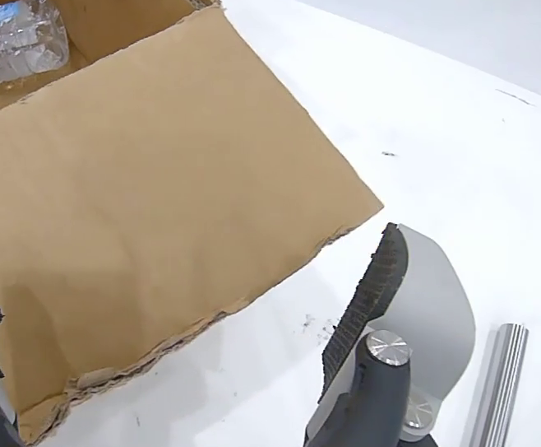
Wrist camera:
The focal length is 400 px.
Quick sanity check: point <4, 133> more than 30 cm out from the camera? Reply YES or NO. NO
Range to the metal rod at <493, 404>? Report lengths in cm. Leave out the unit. 27.4
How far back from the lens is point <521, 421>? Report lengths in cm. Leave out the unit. 27.5
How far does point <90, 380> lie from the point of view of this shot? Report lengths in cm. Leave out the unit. 13.5
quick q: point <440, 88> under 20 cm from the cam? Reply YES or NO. NO
